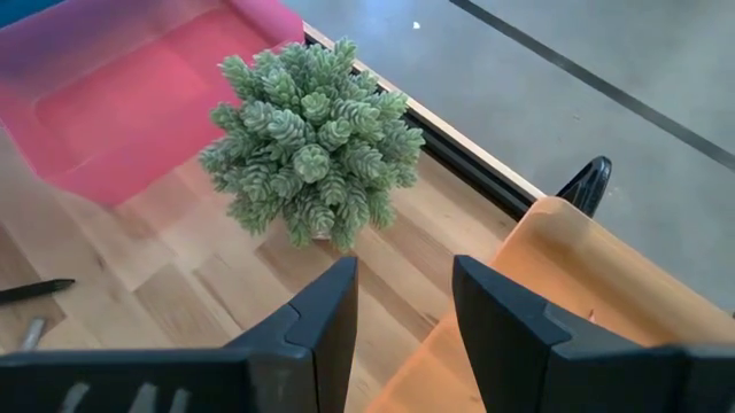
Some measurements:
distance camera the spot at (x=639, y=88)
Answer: 1612 mm
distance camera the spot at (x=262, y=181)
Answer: 228 mm
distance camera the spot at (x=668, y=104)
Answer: 1576 mm
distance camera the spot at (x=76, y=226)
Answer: 329 mm
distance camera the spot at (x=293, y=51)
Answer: 244 mm
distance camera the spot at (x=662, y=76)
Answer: 1654 mm
